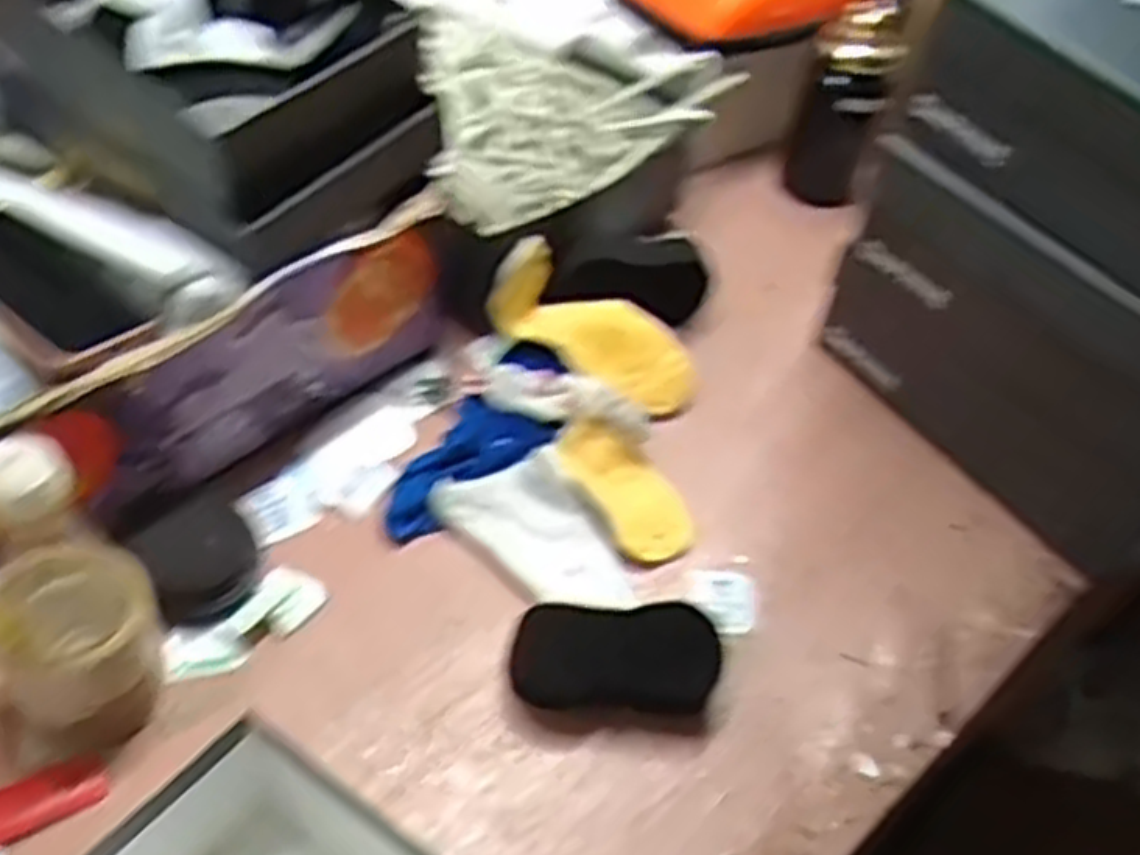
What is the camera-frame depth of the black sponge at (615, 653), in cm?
67.7
